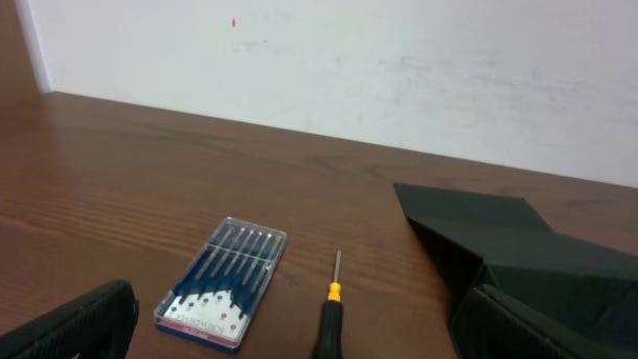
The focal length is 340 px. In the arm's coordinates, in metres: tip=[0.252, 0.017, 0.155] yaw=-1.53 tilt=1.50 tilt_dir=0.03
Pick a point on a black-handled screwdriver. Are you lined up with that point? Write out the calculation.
Black-handled screwdriver: pixel (327, 346)
Going straight down, the gripper lands: below the image
Error right in the image ≈ 0.039 m
Error up in the image ≈ 0.091 m
Image right, in the arm's axes = (cos(yaw), sin(yaw)) = (cos(-1.53), sin(-1.53)) = (0.041, -0.999)
Image up, in the arm's axes = (-sin(yaw), cos(yaw)) = (0.999, 0.041)
Move = error right * image right + error up * image up = 0.039 * (0.041, -0.999) + 0.091 * (0.999, 0.041) = (0.093, -0.035) m
Goal = tip + move = (0.252, 0.017) + (0.093, -0.035) = (0.345, -0.018) m
Length of the move = sqrt(0.093^2 + (-0.035)^2) = 0.099 m
Lined up (within 0.02 m)? 0.099 >= 0.02, so no
